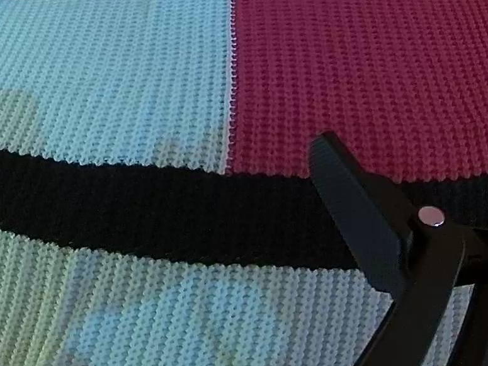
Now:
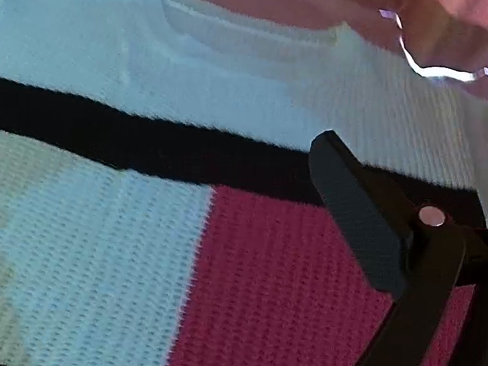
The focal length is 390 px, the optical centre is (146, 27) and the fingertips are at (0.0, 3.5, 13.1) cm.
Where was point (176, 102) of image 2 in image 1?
out of view
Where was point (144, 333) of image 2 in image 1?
[203, 90]
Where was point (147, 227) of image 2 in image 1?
[184, 12]
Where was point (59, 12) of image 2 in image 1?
out of view
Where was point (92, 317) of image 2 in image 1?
[151, 89]
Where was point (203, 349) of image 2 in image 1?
[264, 92]
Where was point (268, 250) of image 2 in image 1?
[297, 5]
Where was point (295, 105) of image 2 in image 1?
out of view
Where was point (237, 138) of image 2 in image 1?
out of view
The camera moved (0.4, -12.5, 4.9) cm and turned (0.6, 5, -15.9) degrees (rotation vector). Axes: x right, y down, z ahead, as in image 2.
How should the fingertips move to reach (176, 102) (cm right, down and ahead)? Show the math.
Same point in image 1: out of view, so can't triangulate
Estimated depth ~ 29.3 cm
Right of the camera ~ 2.2 cm
Down from the camera ~ 5.8 cm
From the fingertips = (right, down, depth) - fingertips = (2.2, 5.8, 29.3) - (0.0, 3.5, 13.1) = (2.2, 2.3, 16.2) cm
Would closing now pinch that exact spot? no
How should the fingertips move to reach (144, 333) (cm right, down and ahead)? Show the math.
Same point in image 1: (203, 90)
Lens distortion: too large to triangulate
Estimated depth ~ 16.6 cm
Right of the camera ~ -0.1 cm
Down from the camera ~ 16.9 cm
From the fingertips = (right, down, depth) - fingertips = (-0.1, 16.9, 16.6) - (0.0, 3.5, 13.1) = (-0.1, 13.4, 3.5) cm
Would closing now pinch that exact spot? no
